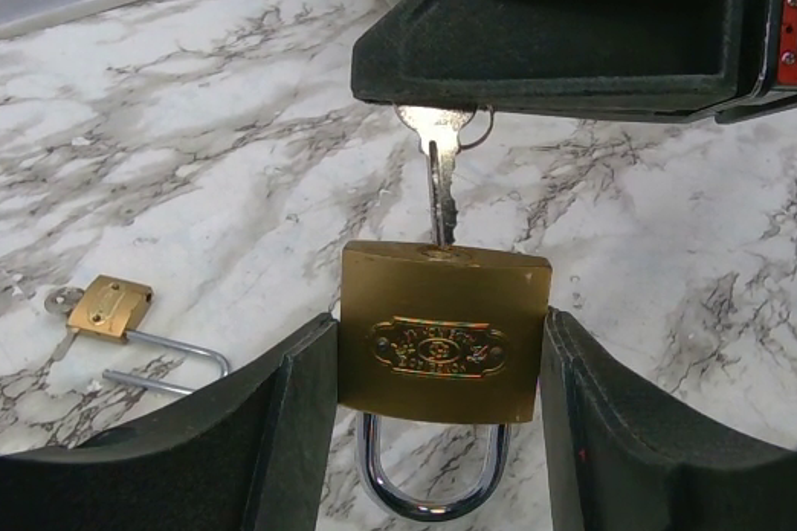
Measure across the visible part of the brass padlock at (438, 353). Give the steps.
Real span ≈ 4.0 cm
Opposite edges: (433, 420), (448, 247)
Span in the image = √((448 - 433)² + (420 - 247)²) = 174 px
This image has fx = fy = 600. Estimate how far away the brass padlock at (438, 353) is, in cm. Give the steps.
Distance from the camera = focal length × real span / span in the image = 600 × 4.0 / 174 = 13.8 cm
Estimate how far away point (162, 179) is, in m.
0.36
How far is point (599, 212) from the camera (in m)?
0.38
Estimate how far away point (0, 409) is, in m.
0.25
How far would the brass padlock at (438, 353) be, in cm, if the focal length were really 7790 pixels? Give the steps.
Distance from the camera = focal length × real span / span in the image = 7790 × 4.0 / 174 = 179.1 cm
